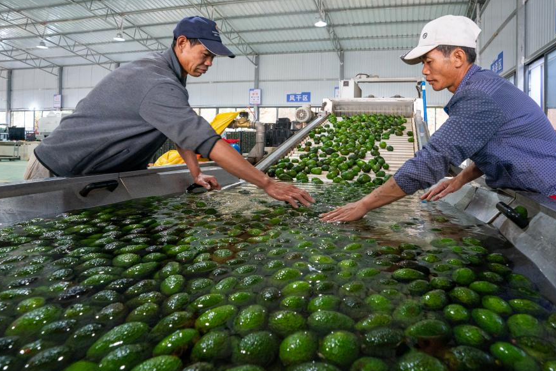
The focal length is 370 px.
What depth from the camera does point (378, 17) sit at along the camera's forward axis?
61.7 feet

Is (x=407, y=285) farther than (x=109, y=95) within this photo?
No

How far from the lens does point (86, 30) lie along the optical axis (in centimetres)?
2289

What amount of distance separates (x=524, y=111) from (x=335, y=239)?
137cm

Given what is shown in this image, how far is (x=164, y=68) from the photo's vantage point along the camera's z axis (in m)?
2.97

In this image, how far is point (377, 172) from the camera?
5.01m

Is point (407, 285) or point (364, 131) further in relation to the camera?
point (364, 131)

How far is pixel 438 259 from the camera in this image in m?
1.80

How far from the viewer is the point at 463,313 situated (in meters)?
1.19

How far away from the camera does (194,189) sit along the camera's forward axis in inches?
170

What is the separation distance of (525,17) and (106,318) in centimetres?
1201

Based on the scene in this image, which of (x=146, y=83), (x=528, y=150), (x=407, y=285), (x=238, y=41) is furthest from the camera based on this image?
(x=238, y=41)

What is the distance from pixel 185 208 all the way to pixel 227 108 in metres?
24.3

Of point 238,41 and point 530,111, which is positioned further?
point 238,41

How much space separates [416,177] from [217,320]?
1.47m

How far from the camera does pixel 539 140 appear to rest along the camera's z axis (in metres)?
2.17

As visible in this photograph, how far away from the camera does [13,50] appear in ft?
91.5

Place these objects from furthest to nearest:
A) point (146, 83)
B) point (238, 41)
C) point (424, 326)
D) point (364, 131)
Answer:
point (238, 41)
point (364, 131)
point (146, 83)
point (424, 326)

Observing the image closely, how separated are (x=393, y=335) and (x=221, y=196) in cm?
314

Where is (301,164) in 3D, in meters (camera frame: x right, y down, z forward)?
(0.35, -0.31, 5.52)

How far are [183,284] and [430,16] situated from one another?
2046 cm

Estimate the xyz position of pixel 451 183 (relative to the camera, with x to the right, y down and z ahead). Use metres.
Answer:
(1.47, -0.01, 3.04)

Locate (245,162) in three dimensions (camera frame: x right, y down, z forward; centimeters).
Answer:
(-23, -16, 265)
